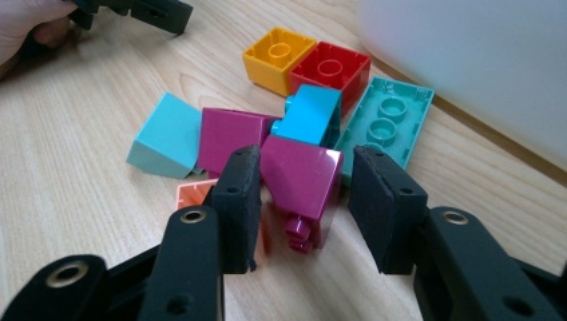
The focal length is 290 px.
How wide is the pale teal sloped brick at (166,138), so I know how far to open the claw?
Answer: Around 2.6cm
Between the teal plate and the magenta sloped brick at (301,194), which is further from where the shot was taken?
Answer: The teal plate
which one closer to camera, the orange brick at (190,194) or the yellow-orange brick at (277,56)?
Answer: The orange brick
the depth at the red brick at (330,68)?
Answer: Around 15.7cm
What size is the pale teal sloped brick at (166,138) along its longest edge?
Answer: Around 3.9cm
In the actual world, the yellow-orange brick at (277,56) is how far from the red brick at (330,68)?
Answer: Around 3.1cm
